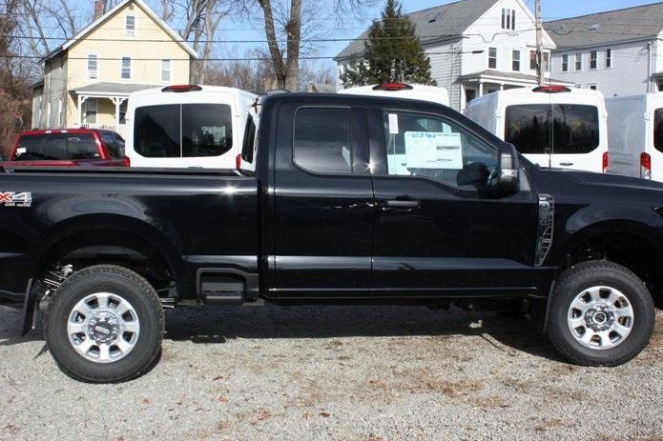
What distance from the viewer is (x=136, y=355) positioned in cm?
509

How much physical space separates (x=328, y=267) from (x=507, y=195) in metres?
1.38

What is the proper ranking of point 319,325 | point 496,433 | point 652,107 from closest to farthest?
point 496,433, point 319,325, point 652,107

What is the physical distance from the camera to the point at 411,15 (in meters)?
53.1

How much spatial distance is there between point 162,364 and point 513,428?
2566mm

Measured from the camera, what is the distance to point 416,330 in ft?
21.7

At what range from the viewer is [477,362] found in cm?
580

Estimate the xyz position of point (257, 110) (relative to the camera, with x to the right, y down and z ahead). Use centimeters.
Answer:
(-60, -89, 605)

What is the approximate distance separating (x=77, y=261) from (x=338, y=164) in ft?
6.77

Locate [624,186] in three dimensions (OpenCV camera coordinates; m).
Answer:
(2.16, -0.26, 5.68)

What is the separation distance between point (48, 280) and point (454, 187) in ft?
9.83

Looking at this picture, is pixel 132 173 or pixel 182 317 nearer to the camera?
pixel 132 173

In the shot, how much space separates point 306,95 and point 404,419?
7.71ft

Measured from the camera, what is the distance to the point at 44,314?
17.4ft

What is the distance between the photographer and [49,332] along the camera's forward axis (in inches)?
197

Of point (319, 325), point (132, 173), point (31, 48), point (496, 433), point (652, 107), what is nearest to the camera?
point (496, 433)

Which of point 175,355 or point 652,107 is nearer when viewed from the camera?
point 175,355

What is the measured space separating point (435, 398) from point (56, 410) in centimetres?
243

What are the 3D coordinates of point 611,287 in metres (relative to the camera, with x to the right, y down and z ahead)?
(2.02, 0.48, 5.59)

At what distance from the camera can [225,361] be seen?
5730 mm

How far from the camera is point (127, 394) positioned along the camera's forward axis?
4.98 m

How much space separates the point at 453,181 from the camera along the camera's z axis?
5.47 m

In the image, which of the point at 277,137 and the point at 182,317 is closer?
the point at 277,137
